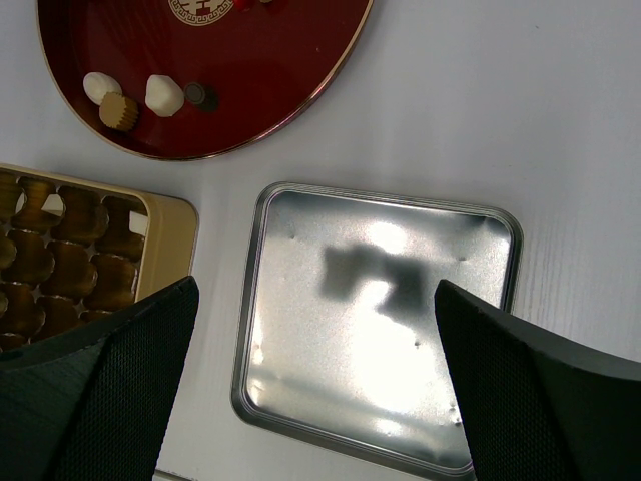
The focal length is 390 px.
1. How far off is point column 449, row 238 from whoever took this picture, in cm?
About 26.7 cm.
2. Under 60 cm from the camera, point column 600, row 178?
Yes.
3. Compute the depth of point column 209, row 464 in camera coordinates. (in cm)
About 31.8 cm.
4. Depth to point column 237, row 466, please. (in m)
About 0.311 m.
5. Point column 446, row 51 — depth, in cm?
About 26.9 cm.
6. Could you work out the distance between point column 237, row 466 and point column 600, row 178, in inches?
About 13.1 in.
